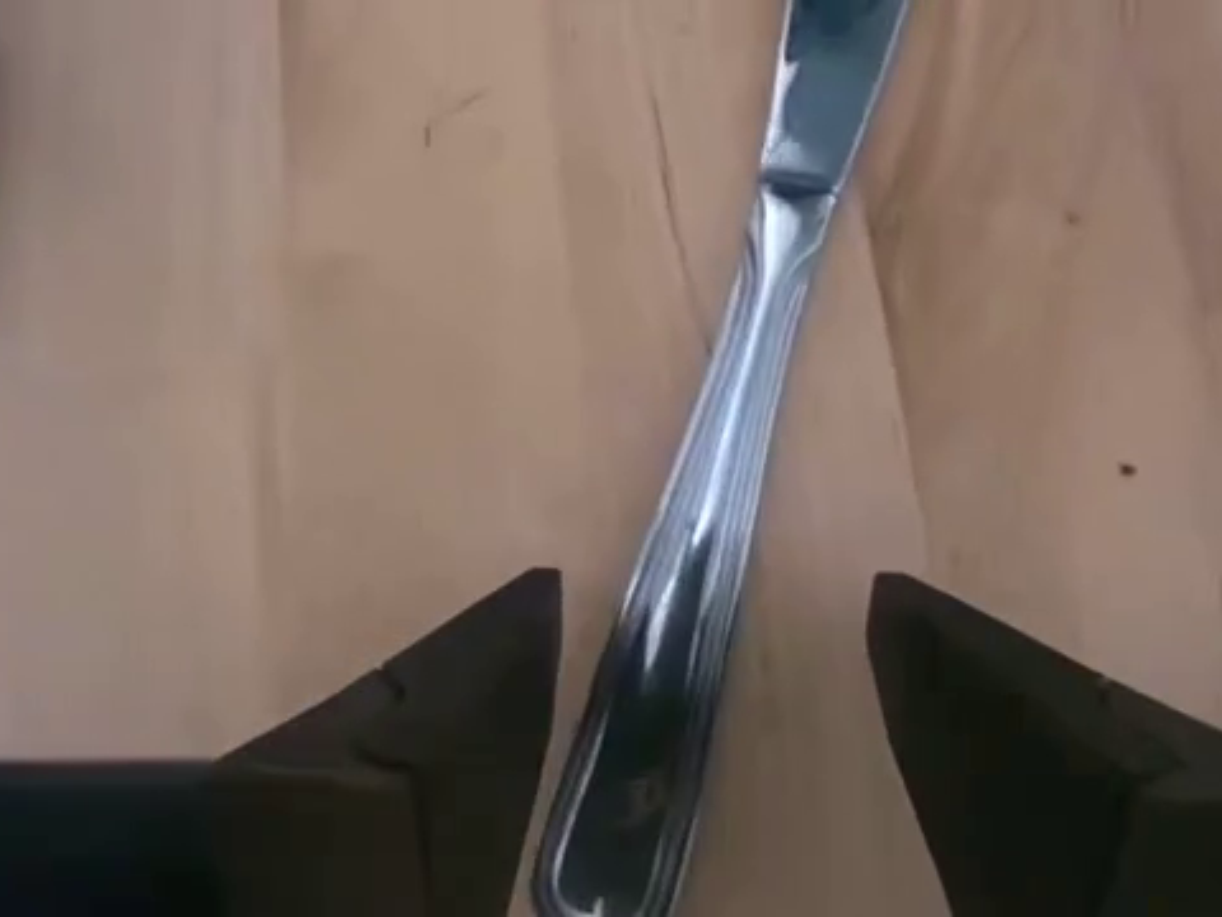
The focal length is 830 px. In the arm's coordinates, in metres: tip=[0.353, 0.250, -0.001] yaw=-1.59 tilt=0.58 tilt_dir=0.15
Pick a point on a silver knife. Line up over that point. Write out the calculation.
Silver knife: pixel (724, 431)
Going straight down, the gripper lands at: (733, 607)
Offset right in the image ≈ 0.000 m
Offset up in the image ≈ 0.026 m
Image right, in the arm's axes = (cos(yaw), sin(yaw)) = (cos(-1.59), sin(-1.59)) = (-0.019, -1.000)
Image up, in the arm's axes = (-sin(yaw), cos(yaw)) = (1.000, -0.019)
Move = offset right · image right + offset up · image up = 0.000 · (-0.019, -1.000) + 0.026 · (1.000, -0.019) = (0.026, 0.000) m
Goal = tip + move = (0.353, 0.250) + (0.026, 0.000) = (0.379, 0.250) m
Distance to move = √(0.026² + 0.000²) = 0.026 m
Lined up already (within 0.02 m)? 0.026 ≥ 0.02, so no
